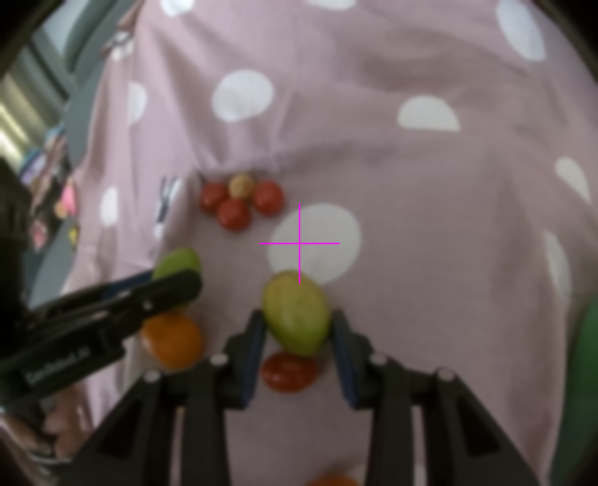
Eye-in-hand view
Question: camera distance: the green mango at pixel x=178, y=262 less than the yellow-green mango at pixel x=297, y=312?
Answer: Nope.

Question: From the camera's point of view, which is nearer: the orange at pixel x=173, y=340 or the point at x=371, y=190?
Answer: The orange at pixel x=173, y=340.

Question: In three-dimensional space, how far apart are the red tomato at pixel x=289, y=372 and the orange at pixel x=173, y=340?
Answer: 8.1 centimetres.

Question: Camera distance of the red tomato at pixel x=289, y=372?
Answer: 10.7 centimetres.

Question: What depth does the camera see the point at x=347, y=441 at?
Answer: 9.6 centimetres.

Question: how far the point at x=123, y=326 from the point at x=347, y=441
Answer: 12.7 centimetres.

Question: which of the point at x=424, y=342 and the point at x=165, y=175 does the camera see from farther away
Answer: The point at x=165, y=175.

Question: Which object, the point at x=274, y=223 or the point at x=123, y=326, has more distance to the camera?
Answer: The point at x=274, y=223.

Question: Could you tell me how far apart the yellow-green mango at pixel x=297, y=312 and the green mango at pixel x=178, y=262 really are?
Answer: 8.6 centimetres.

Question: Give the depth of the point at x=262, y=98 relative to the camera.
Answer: 20.1 centimetres.

